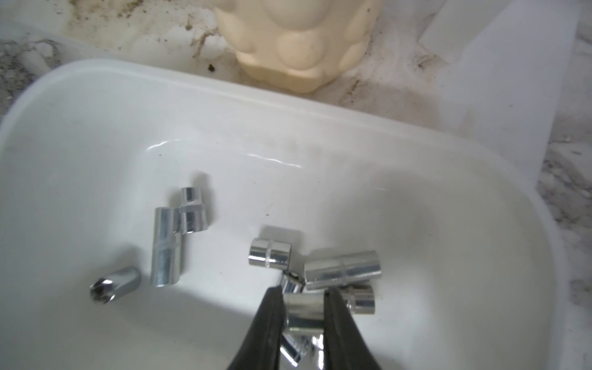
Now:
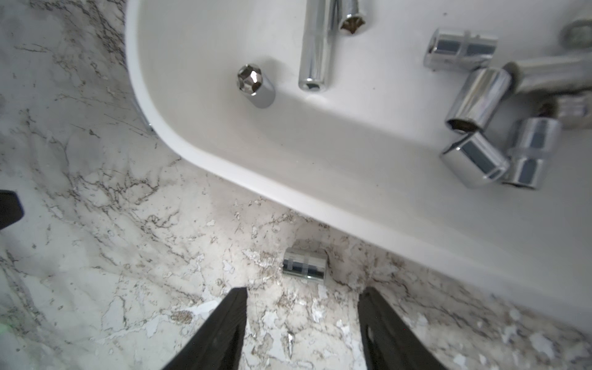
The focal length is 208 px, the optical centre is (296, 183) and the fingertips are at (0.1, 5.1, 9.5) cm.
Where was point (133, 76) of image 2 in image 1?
out of view
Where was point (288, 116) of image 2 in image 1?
[150, 300]
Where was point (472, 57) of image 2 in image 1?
[276, 262]
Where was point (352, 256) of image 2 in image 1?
out of view
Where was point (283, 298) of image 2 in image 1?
out of view
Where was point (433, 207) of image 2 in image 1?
out of view
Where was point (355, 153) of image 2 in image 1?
[209, 329]
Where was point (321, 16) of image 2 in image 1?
[164, 231]
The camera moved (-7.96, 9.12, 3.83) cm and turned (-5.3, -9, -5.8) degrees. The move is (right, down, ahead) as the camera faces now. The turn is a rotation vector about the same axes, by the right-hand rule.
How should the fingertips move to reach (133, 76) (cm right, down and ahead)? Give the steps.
Match in image 1: out of view, so can't triangulate
Estimated depth ≈ 7.6 cm
Right of the camera ≈ -6.0 cm
Down from the camera ≈ -3.7 cm
Offset = (right, down, depth) − fingertips = (-6.0, -3.7, 7.6) − (0.1, 5.1, 9.5) = (-6.1, -8.8, -1.9) cm
If I closed now, would that point be between the fingertips? no
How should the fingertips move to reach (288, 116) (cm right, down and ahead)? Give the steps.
Match in image 1: (150, 300)
Lens distortion: small, but non-square pixels can throw off triangulation
Estimated depth ≈ 13.0 cm
Right of the camera ≈ -0.5 cm
Down from the camera ≈ -3.9 cm
Offset = (right, down, depth) − fingertips = (-0.5, -3.9, 13.0) − (0.1, 5.1, 9.5) = (-0.6, -9.0, 3.5) cm
If I closed now, would that point be between the fingertips? no
